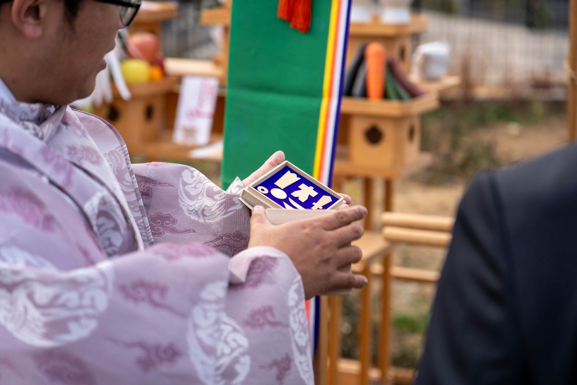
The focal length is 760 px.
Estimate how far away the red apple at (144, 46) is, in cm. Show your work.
Endpoints: (128, 49), (160, 49)
Physical span ≈ 14.9 cm
Span in pixels = 160 − 128 = 32 px
Distance = focal length × physical span / span in pixels = 760 × 14.9 / 32 = 353.9 cm
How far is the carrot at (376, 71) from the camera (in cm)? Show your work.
Endpoints: (375, 42), (375, 100)
Physical span ≈ 22.1 cm
Span in pixels = 100 − 42 = 58 px
Distance = focal length × physical span / span in pixels = 760 × 22.1 / 58 = 289.6 cm
